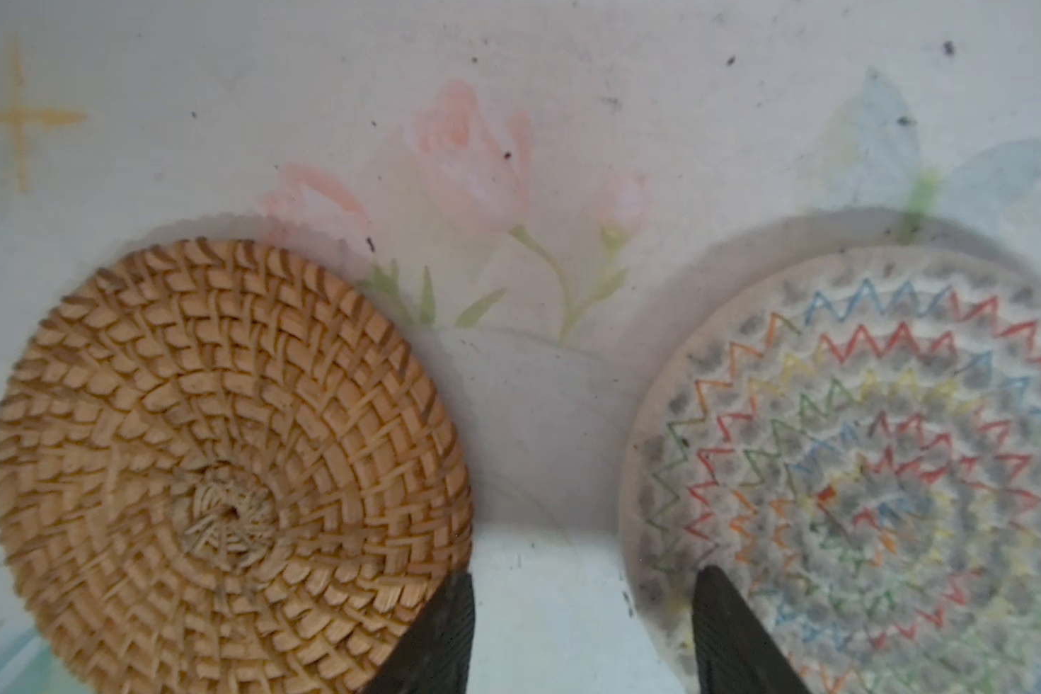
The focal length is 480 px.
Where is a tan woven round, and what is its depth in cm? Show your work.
Position in the image: (232, 494)
Edge pixels: (71, 670), (366, 300)
Span in the image = √((366 - 71)² + (670 - 300)²) = 473 px
Physical span ≈ 10.8 cm
Depth = focal length · physical span / span in the image = 480 · 10.8 / 473 = 11.0 cm
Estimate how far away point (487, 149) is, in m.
0.101
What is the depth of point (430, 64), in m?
0.100
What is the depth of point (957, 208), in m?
0.097
